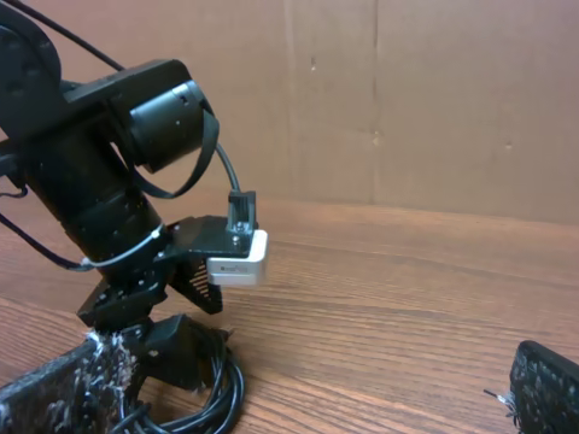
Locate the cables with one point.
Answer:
(216,398)

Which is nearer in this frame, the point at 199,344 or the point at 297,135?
the point at 199,344

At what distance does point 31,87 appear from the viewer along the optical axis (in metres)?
0.219

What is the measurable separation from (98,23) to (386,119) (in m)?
0.569

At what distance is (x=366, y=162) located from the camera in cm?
62.7

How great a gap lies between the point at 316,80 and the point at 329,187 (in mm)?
177

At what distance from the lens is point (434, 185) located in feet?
1.942

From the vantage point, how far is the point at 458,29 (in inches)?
19.70

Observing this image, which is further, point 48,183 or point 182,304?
point 182,304

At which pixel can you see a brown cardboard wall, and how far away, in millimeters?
(484, 110), 523 millimeters

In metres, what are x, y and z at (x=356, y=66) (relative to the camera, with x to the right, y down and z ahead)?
(0.101, -0.225, 0.578)

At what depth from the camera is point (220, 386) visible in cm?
30.4

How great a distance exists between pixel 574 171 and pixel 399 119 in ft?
0.827

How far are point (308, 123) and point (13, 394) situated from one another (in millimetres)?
610

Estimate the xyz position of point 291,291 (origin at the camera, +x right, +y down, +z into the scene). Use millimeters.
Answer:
(3, 84, 445)

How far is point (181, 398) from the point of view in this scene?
32.5 cm

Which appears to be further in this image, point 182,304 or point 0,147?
point 182,304

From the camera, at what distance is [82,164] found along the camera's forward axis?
25.0 centimetres

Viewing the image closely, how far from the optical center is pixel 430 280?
43.9 cm
